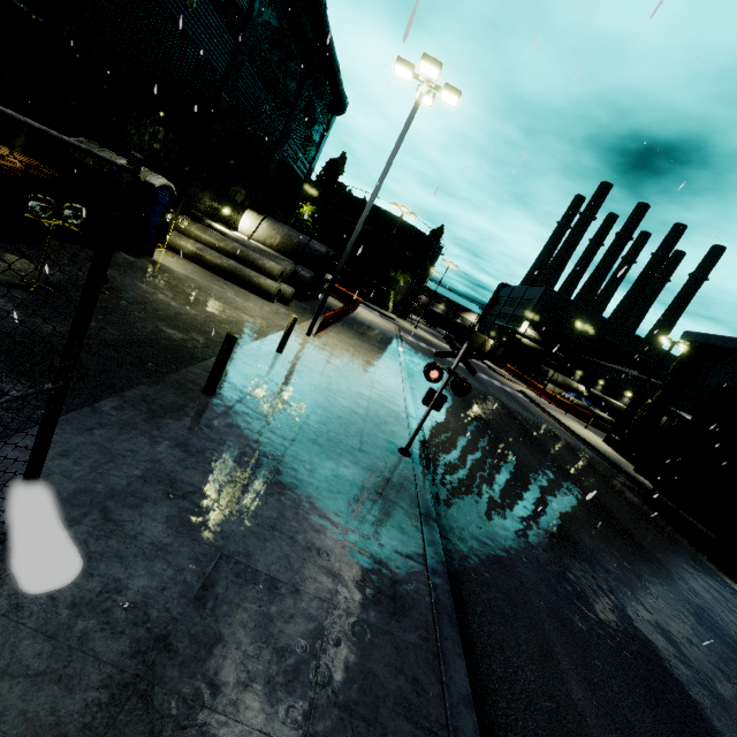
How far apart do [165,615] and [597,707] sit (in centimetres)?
532

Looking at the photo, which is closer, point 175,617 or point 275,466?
point 175,617

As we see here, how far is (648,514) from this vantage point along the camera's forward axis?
16062mm

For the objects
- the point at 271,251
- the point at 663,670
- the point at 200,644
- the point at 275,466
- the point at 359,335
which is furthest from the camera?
the point at 271,251

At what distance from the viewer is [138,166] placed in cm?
237

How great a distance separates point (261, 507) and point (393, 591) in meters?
1.89

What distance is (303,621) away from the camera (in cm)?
350

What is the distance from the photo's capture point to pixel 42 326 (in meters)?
6.29

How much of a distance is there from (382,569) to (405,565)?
429 mm

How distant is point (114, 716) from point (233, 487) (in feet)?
8.16

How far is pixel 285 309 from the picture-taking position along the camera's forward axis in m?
18.4

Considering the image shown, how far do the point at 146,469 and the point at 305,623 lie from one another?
97.6 inches

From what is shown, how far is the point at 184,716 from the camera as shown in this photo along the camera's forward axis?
8.11ft

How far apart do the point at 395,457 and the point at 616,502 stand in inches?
493

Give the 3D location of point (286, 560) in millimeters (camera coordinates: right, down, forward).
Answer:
(-908, 2114, 4062)

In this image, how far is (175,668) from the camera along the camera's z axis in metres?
2.69

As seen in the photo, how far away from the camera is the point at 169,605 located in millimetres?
3066

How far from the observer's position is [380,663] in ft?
11.4

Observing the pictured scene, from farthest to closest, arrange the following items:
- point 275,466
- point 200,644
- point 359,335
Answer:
point 359,335 > point 275,466 > point 200,644

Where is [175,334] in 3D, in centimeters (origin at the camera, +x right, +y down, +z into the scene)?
(-458, -81, 876)

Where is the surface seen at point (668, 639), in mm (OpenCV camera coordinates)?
(5718, 5169, 7023)

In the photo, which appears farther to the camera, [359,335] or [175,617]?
[359,335]

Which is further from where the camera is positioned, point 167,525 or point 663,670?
point 663,670
